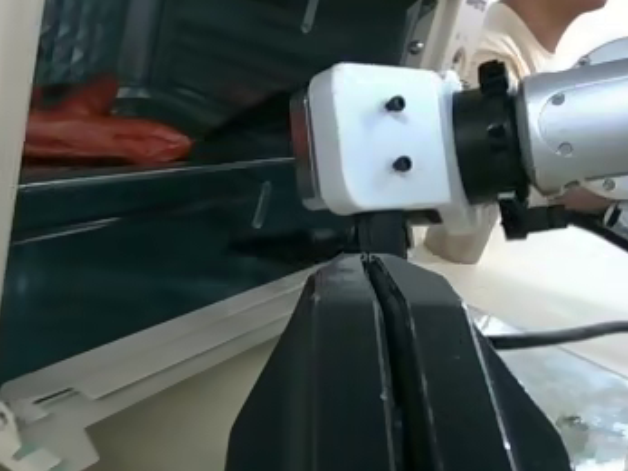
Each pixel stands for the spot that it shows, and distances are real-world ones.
What's the spatial distance between the spot at pixel (17, 386) and the spot at pixel (415, 153)? No need to be exact. Say it as you would aloud.
fifteen centimetres
Could you estimate how far the spot at pixel (362, 80) is from the camera? No need to be exact. Say it as you would aloud.
twenty-five centimetres
quick q: the spot at pixel (17, 386) under 49 centimetres from the cam? Reply YES or NO.
YES
Between the spot at pixel (478, 381) and the spot at pixel (362, 80), what's the distance? No need to be exact. Say it as you would aloud.
twenty centimetres
By what amount is the spot at pixel (551, 388) deeper than the spot at pixel (326, 78)? No need to be exact. Say it as you would aloud.
fourteen centimetres
Roughly how far is the spot at pixel (189, 365) from the spot at pixel (551, 388) in the actual scene? No need to be exact. Say it as you would aloud.
twenty-three centimetres
How far into the scene is the spot at pixel (415, 153), counting from the camera? No need to be exact. Say it as you would aloud.
twenty-six centimetres
Where along the depth axis is the spot at pixel (478, 381), counting from the camera? No need to be exact. Say it as you would aloud.
seven centimetres
